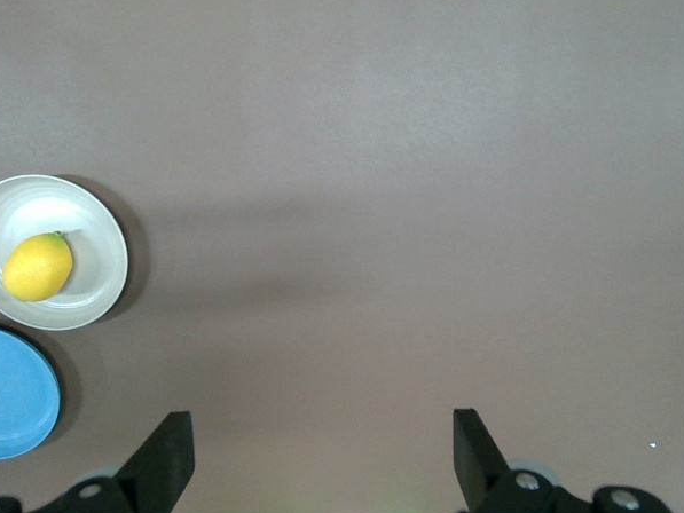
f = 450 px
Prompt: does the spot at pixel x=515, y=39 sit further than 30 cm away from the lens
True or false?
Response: true

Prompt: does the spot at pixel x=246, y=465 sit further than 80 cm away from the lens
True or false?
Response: false

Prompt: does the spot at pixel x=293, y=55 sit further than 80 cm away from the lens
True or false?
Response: false

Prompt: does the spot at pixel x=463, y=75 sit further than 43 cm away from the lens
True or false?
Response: true

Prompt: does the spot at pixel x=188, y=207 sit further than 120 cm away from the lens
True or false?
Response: false

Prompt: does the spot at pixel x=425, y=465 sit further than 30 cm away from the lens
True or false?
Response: true

